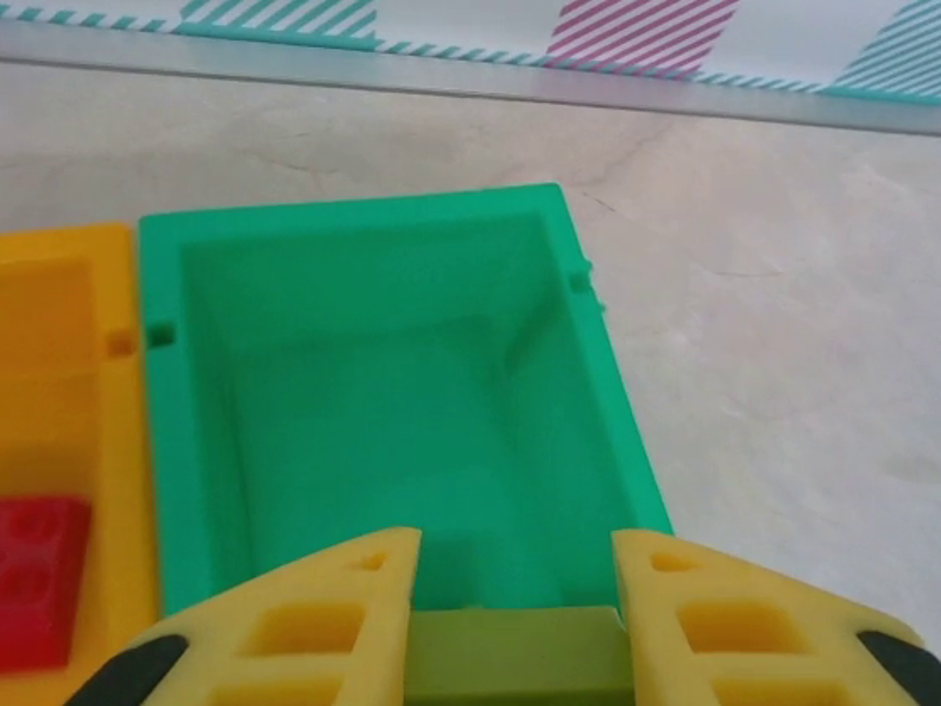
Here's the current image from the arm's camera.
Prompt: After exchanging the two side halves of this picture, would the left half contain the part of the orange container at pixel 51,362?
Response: no

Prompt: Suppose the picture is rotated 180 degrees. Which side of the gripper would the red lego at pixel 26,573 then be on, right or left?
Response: right

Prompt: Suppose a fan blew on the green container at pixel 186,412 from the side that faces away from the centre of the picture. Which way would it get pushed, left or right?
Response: right

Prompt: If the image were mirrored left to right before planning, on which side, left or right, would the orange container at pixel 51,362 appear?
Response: right

